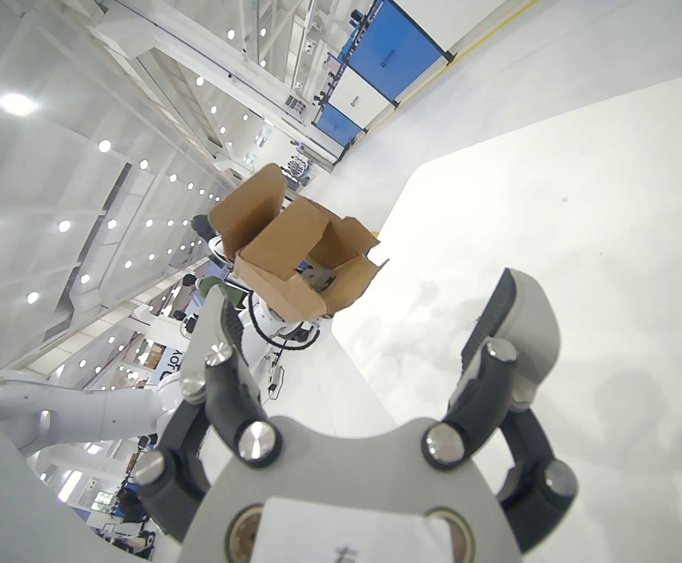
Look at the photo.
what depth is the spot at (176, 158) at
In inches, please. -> Roughly 226.8 in from the viewpoint.
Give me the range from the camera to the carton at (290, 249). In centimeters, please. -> 20.5 cm.
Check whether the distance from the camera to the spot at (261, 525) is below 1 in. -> no
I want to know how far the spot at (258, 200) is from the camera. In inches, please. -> Around 7.9 in.
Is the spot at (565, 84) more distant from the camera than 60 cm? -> yes
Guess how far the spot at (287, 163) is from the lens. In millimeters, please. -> It's roughly 6255 mm from the lens.
